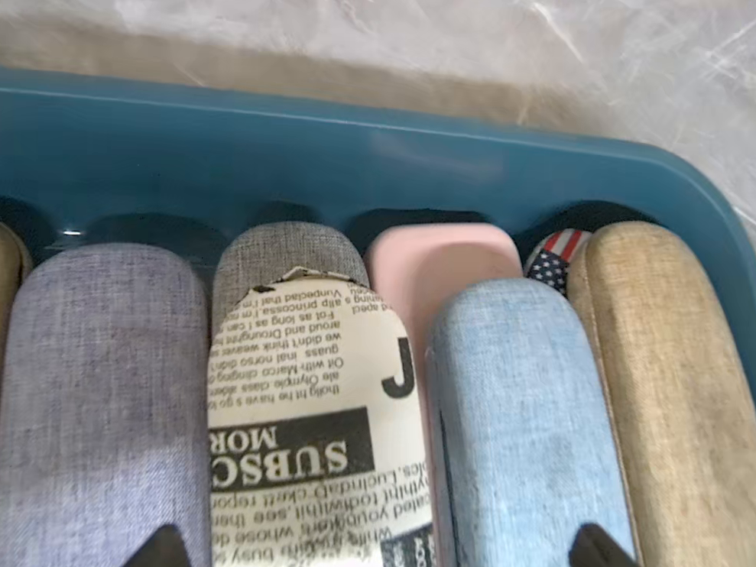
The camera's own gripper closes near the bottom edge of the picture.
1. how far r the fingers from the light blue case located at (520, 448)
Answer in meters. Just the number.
0.082
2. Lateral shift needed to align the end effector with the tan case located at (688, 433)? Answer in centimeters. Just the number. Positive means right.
10.7
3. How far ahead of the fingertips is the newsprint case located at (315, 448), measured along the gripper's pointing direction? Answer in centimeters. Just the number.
3.9
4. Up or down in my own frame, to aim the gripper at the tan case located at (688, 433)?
down
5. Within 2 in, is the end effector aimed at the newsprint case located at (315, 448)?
yes
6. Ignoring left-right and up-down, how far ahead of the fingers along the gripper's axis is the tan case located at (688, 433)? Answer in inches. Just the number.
2.8
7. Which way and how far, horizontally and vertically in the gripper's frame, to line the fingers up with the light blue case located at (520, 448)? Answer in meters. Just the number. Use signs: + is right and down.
0.046, 0.034
